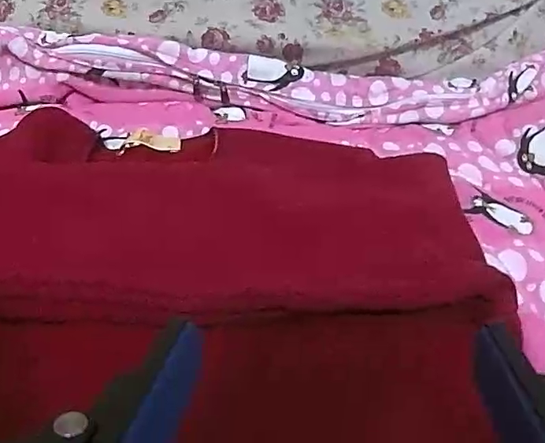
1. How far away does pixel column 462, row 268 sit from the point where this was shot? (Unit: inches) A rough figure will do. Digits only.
8
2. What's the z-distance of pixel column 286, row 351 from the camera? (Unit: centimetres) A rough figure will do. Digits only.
20
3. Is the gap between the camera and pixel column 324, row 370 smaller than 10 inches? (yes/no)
Yes
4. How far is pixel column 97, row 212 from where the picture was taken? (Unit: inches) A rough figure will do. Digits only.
10
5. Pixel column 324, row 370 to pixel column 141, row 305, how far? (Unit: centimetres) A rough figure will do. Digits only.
8
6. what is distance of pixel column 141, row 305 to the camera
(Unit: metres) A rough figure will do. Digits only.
0.21
